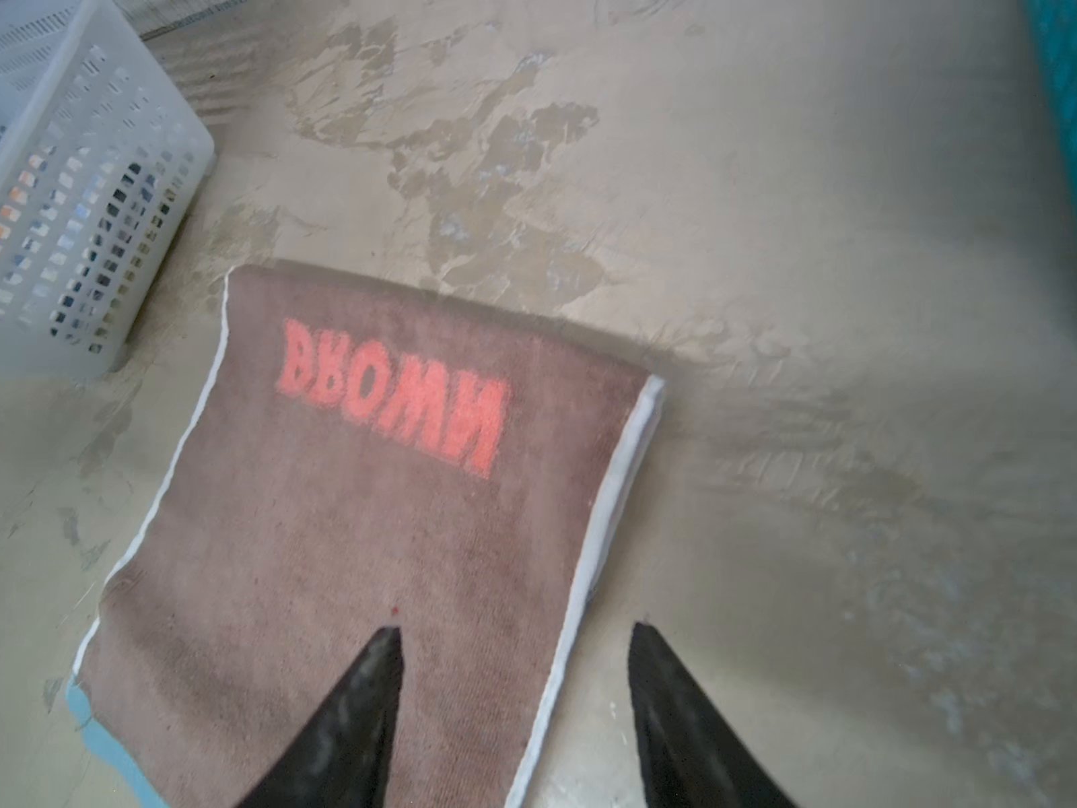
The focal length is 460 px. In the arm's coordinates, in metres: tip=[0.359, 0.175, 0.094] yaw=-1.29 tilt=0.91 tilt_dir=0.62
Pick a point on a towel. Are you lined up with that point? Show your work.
Towel: pixel (351, 547)
Spot straight below the gripper: (597, 628)
Offset right in the picture ≈ -0.112 m
Offset up in the picture ≈ 0.029 m
Picture right, in the arm's axes = (cos(yaw), sin(yaw)) = (cos(-1.29), sin(-1.29)) = (0.277, -0.961)
Picture up, in the arm's axes = (-sin(yaw), cos(yaw)) = (0.961, 0.277)
Move = offset right * picture right + offset up * picture up = -0.112 * (0.277, -0.961) + 0.029 * (0.961, 0.277) = (-0.003, 0.116) m
Target = tip + move = (0.359, 0.175) + (-0.003, 0.116) = (0.356, 0.291) m
Length of the move = sqrt((-0.003)^2 + 0.116^2) = 0.116 m
Lined up (within 0.02 m)? 0.116 >= 0.02, so no
